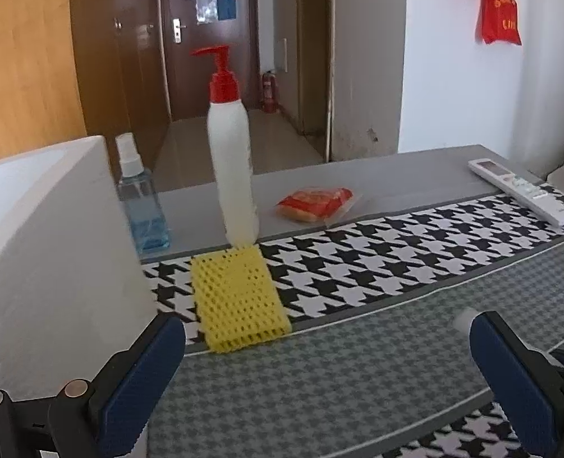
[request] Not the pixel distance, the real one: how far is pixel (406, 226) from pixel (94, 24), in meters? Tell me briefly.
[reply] Roughly 1.6 m in a straight line.
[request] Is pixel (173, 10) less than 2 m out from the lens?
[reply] No.
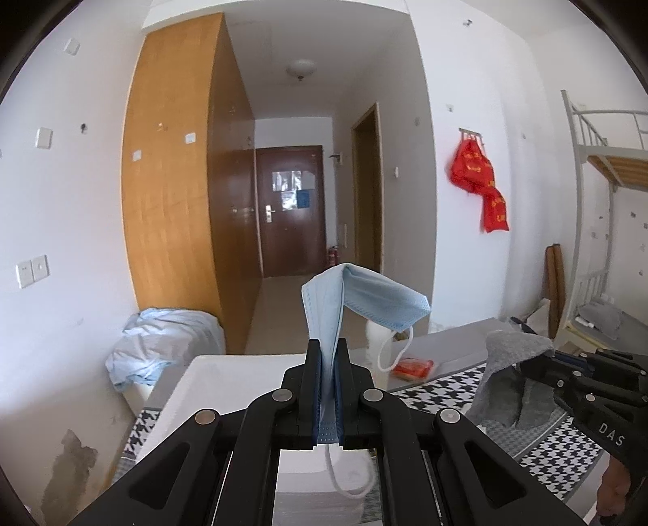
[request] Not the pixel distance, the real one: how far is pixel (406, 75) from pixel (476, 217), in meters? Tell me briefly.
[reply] Roughly 1.1 m in a straight line.
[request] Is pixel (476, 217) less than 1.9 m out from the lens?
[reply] Yes.
